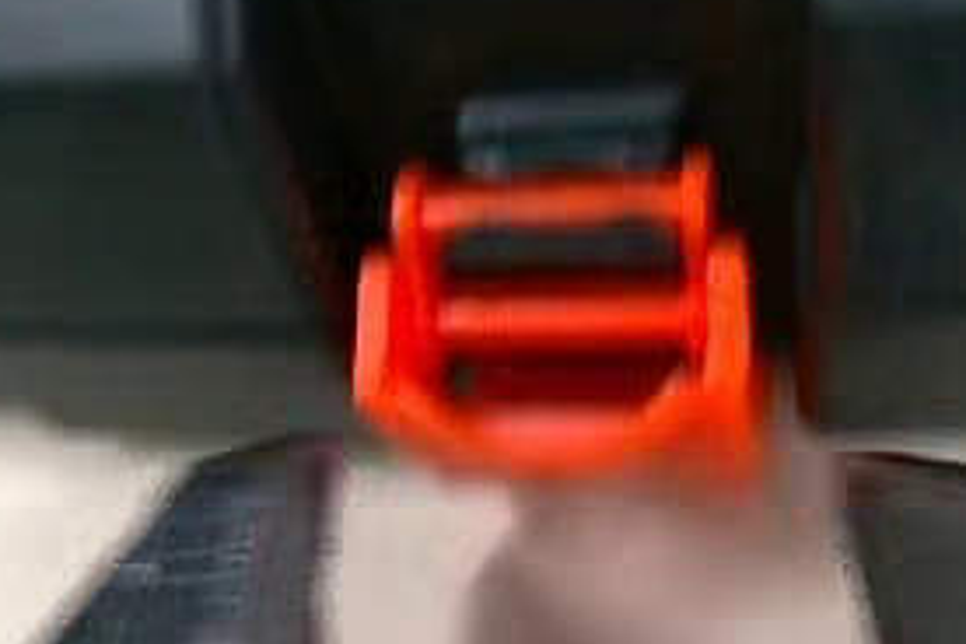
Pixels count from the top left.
Question: Can you estimate how wide the orange plastic latch at (x=505, y=372) actually is?
Answer: 0.027 metres

